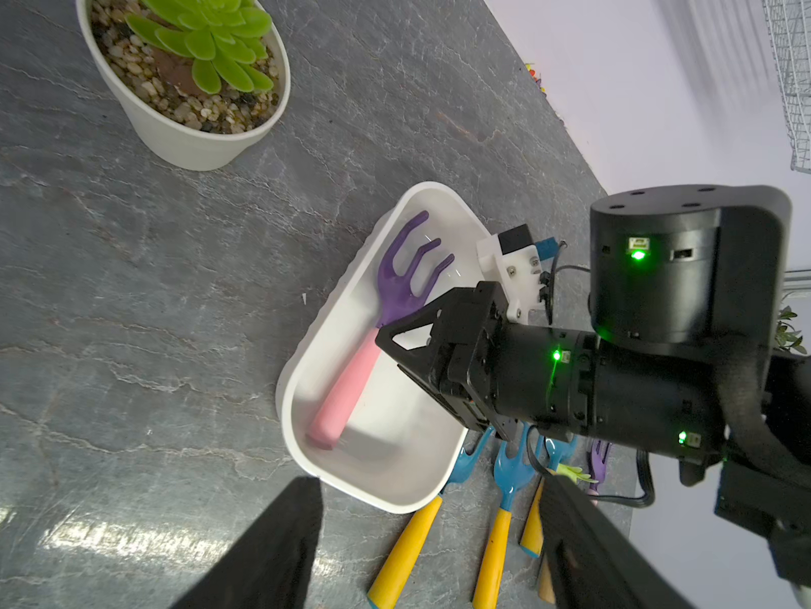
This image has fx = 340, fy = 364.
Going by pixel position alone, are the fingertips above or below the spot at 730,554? above
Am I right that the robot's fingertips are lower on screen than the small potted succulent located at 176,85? yes
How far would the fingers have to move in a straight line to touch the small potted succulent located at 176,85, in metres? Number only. 0.218
